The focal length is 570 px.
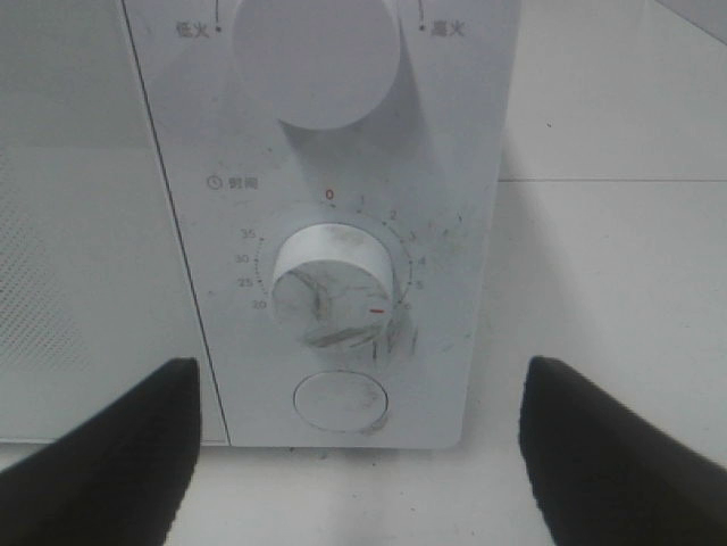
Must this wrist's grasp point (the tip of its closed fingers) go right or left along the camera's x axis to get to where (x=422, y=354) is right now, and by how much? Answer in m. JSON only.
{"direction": "right", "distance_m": 0.020}

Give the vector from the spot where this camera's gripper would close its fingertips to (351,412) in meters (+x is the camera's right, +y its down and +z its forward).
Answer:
(-0.005, 0.031, 0.099)

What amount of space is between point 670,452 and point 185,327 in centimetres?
15.4

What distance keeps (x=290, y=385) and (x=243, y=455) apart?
0.062 metres

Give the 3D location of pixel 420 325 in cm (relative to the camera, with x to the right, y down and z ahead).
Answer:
(1.9, 2.5, 19.1)

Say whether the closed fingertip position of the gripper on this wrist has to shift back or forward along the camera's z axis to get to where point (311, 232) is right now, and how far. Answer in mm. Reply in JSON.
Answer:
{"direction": "forward", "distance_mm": 46}

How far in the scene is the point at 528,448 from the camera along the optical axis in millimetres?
118

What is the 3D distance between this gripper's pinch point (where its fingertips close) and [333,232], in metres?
0.058

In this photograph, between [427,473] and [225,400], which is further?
[427,473]

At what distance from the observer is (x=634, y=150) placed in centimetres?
48.5

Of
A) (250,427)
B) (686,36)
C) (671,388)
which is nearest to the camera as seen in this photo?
(250,427)

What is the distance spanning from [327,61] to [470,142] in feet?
0.156

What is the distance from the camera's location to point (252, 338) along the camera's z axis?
0.197 m

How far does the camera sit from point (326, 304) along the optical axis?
0.539ft

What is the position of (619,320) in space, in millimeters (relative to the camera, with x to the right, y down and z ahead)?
(143, 39, 320)

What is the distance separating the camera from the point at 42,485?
0.234ft

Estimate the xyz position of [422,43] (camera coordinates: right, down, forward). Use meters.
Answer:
(0.014, -0.050, 0.137)

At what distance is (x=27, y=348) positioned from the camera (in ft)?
0.671

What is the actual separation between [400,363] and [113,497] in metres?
0.132

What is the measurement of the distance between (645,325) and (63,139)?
295mm

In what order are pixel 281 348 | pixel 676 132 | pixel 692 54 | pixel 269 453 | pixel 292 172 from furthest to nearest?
pixel 692 54
pixel 676 132
pixel 269 453
pixel 281 348
pixel 292 172

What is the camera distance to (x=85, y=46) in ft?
0.461

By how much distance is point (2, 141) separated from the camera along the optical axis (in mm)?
157

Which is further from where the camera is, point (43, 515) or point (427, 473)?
point (427, 473)

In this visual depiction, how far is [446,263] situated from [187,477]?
96mm

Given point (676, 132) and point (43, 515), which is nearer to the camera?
point (43, 515)

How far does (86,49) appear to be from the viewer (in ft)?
0.462
